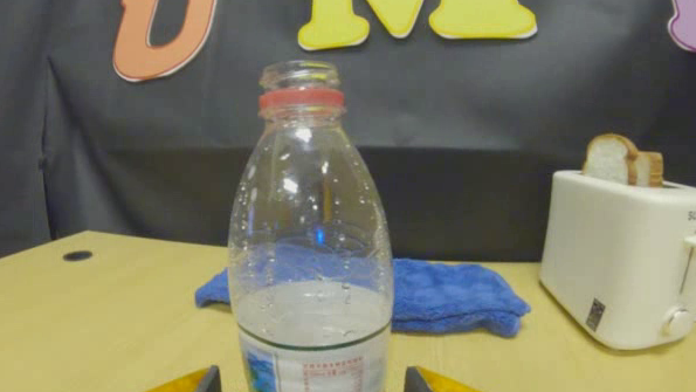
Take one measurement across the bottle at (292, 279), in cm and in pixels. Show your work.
Physical size ≈ 5.6 cm
Opposite edges: (228, 279), (392, 279)
Apparent size = 392 - 228 = 164 px
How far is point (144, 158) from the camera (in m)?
0.678
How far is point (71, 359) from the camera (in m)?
0.266
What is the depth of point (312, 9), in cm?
51.3
